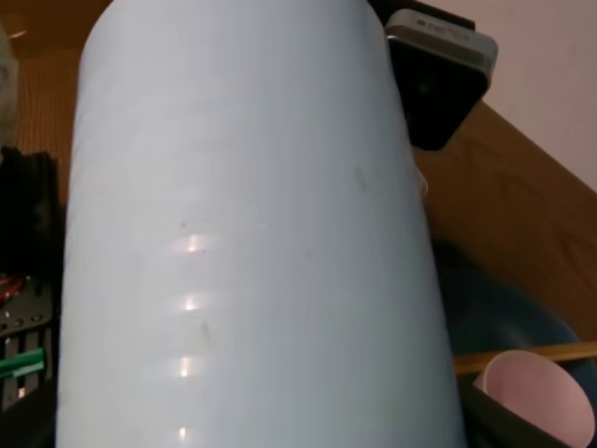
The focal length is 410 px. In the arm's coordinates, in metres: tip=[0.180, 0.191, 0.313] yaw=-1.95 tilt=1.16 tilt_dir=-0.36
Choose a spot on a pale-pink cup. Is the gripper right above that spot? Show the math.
Pale-pink cup: at (522, 380)
Where the gripper would land: (240, 370)
Gap right in the image ≈ 0.225 m
Gap up in the image ≈ 0.089 m (measured parallel to the ground, though from here the point appears below the landing spot)
Image right, in the arm's axes = (cos(yaw), sin(yaw)) = (cos(-1.95), sin(-1.95)) = (-0.370, -0.929)
Image up, in the arm's axes = (-sin(yaw), cos(yaw)) = (0.929, -0.370)
Move = gap right × image right + gap up × image up = 0.225 × (-0.370, -0.929) + 0.089 × (0.929, -0.370) = (-0.001, -0.242) m
Goal = tip + move = (0.180, 0.191) + (-0.001, -0.242) = (0.179, -0.051) m
Length of the move = √((-0.001)² + (-0.242)²) = 0.242 m
Lined up (within 0.02 m)? 0.242 ≥ 0.02, so no
